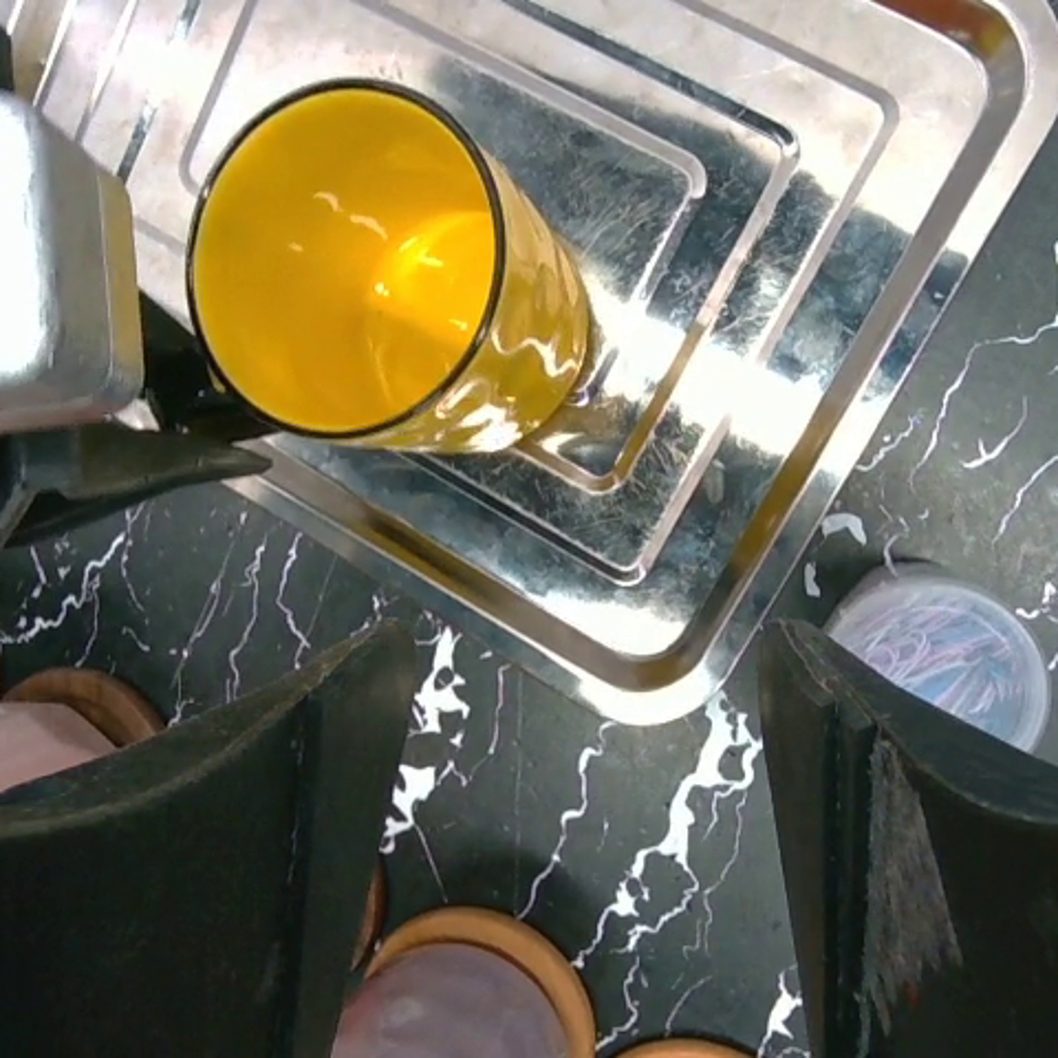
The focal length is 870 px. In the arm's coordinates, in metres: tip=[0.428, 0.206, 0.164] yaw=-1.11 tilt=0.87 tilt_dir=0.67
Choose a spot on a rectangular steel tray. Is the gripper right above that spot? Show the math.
Rectangular steel tray: at (774, 181)
Spot straight below the gripper: (695, 572)
Gap right in the image ≈ 0.024 m
Gap up in the image ≈ 0.125 m
Image right, in the arm's axes = (cos(yaw), sin(yaw)) = (cos(-1.11), sin(-1.11)) = (0.445, -0.896)
Image up, in the arm's axes = (-sin(yaw), cos(yaw)) = (0.896, 0.445)
Move = gap right × image right + gap up × image up = 0.024 × (0.445, -0.896) + 0.125 × (0.896, 0.445) = (0.123, 0.034) m
New position = tip + move = (0.428, 0.206) + (0.123, 0.034) = (0.551, 0.240) m
Distance to move = √(0.123² + 0.034²) = 0.128 m
Lined up (within 0.02 m)? 0.128 ≥ 0.02, so no
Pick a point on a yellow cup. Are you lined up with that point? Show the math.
Yellow cup: at (389, 298)
Spot straight below the gripper: (695, 572)
Gap right in the image ≈ -0.102 m
Gap up in the image ≈ 0.091 m
Image right, in the arm's axes = (cos(yaw), sin(yaw)) = (cos(-1.11), sin(-1.11)) = (0.445, -0.896)
Image up, in the arm's axes = (-sin(yaw), cos(yaw)) = (0.896, 0.445)
Move = gap right × image right + gap up × image up = -0.102 × (0.445, -0.896) + 0.091 × (0.896, 0.445) = (0.036, 0.132) m
New position = tip + move = (0.428, 0.206) + (0.036, 0.132) = (0.464, 0.338) m
Distance to move = √(0.036² + 0.132²) = 0.137 m
Lined up (within 0.02 m)? 0.137 ≥ 0.02, so no
